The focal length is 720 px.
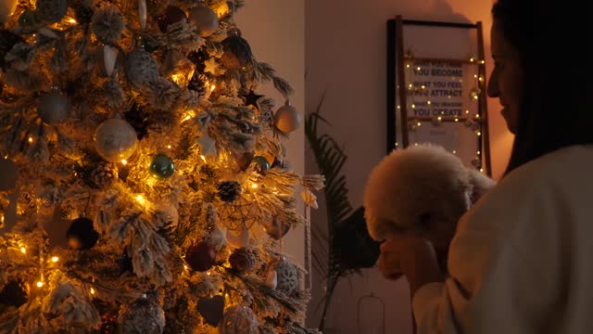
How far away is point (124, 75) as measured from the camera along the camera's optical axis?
1412 millimetres

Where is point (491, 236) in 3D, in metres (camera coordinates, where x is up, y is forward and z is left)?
(-0.07, 0.78, -0.21)

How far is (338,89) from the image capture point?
12.1ft

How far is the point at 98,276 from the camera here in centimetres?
141

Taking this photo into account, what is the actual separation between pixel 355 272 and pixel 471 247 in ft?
8.97

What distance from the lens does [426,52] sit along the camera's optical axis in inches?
149

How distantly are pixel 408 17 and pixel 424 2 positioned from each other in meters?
0.13

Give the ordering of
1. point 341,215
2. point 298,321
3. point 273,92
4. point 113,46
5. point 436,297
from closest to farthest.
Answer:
point 436,297 < point 113,46 < point 298,321 < point 273,92 < point 341,215

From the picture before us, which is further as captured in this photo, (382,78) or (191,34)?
(382,78)

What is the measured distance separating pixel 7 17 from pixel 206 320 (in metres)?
0.70

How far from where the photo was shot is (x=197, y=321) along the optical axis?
1540 mm

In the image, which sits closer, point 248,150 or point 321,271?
point 248,150

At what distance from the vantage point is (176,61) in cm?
146

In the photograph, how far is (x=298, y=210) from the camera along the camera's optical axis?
104 inches

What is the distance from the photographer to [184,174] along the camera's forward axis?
158 cm

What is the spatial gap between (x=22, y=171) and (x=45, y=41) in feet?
0.88

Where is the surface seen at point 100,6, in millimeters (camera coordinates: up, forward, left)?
(312, 1413, 382)

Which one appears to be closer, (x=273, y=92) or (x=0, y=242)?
(x=0, y=242)

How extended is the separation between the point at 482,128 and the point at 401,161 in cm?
294

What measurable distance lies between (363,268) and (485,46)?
1.39 meters

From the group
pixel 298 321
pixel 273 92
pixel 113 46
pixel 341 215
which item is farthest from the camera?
pixel 341 215

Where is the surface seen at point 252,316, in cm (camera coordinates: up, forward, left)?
(-31, 151, 9)

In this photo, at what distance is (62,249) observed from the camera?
138cm
